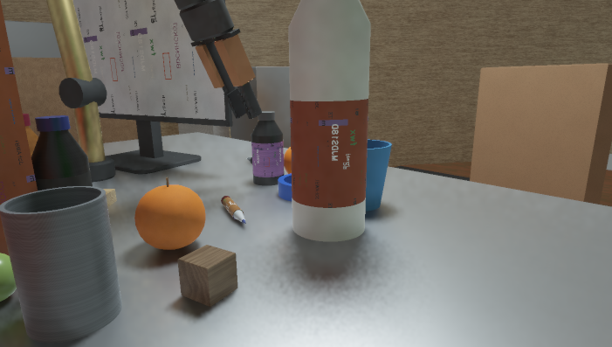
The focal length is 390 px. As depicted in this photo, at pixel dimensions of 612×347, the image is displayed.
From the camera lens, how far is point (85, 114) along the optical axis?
0.688m

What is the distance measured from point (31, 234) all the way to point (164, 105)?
58.6 centimetres

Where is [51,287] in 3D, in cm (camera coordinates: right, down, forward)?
(-17.6, 7.8, 25.7)

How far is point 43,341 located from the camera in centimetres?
26.6

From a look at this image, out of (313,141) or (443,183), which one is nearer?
(313,141)

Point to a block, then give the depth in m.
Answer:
(208, 274), 0.304 m

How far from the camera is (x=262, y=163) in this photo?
0.661 m

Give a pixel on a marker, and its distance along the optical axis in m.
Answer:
[233, 209], 0.508 m

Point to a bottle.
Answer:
(267, 150)

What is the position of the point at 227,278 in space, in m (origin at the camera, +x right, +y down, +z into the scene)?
(-0.067, 0.089, 0.326)

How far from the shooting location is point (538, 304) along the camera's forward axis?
0.318 meters

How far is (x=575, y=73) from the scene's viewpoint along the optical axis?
129.9cm

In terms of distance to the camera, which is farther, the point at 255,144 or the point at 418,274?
the point at 255,144

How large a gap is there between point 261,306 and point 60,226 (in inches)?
6.29

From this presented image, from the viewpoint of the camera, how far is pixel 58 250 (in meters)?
0.254

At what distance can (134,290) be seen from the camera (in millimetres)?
336

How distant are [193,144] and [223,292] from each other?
2.776ft

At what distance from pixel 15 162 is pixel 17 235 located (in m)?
0.138

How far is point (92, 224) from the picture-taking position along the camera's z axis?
0.269 m
